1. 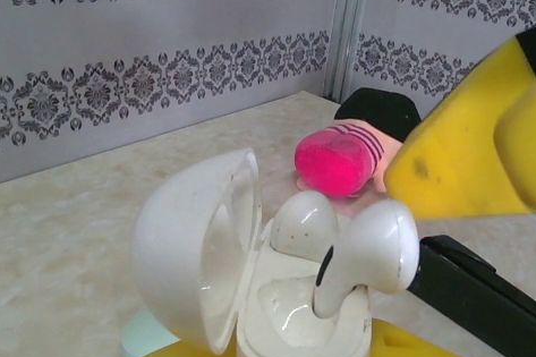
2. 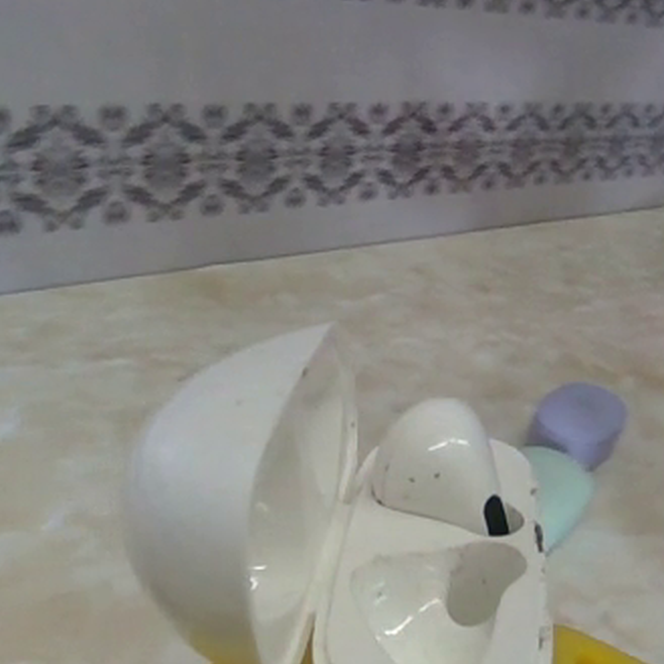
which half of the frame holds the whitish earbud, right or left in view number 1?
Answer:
right
